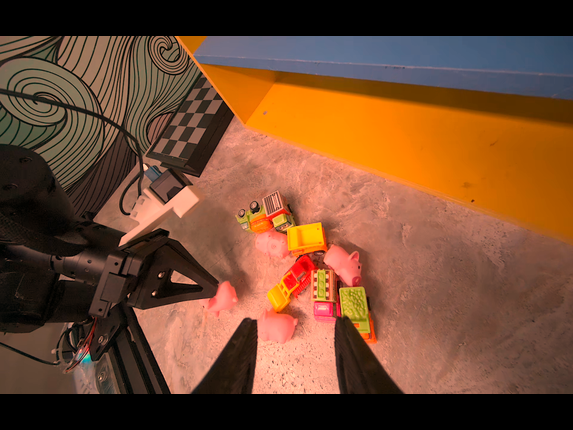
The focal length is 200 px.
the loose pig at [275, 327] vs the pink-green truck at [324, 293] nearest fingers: pink-green truck
